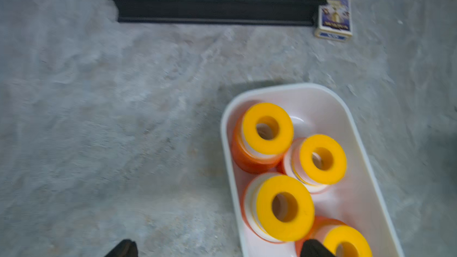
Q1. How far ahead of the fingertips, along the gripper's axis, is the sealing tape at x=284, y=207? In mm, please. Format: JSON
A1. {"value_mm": 96}

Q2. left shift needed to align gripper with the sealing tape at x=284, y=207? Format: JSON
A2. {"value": false}

